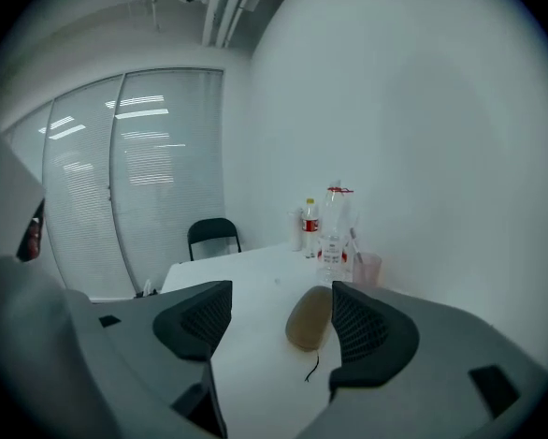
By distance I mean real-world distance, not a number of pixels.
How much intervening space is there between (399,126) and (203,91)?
5.580 feet

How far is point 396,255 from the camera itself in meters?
0.275

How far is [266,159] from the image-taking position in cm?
83.7

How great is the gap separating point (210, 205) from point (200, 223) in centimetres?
19.8

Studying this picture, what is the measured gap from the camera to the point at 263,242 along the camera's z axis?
100.2cm

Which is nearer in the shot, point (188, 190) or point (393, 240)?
point (393, 240)

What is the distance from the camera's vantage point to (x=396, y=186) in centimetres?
26.2

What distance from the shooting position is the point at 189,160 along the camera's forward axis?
1163mm

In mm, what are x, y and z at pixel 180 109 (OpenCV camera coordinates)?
(-917, -1051, 1012)

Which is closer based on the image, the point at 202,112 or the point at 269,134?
the point at 269,134

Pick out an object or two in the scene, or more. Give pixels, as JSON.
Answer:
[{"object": "thin dark cord", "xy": [313, 370]}]

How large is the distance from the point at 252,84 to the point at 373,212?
4.900ft

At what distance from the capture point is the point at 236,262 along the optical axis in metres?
0.579

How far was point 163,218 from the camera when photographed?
3.799 ft

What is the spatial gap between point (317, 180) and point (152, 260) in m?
1.637

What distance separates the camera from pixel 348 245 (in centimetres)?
37.7

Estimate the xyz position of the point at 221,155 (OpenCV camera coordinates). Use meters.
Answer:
(-0.524, -0.619, 1.273)

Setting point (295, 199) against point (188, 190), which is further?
point (188, 190)
